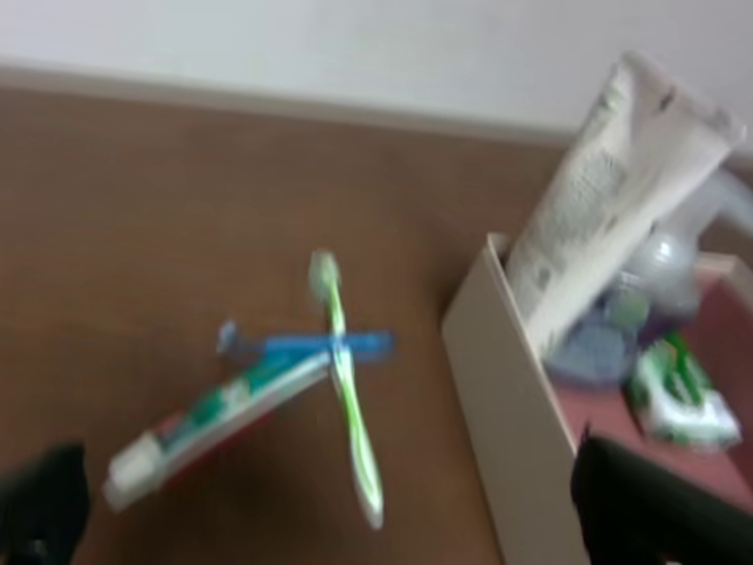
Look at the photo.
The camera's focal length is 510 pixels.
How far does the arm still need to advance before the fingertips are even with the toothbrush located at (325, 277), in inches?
Approximately 10.7 inches
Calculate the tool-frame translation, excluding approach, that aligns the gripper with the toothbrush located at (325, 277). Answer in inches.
Right 0.1 inches, down 3.6 inches
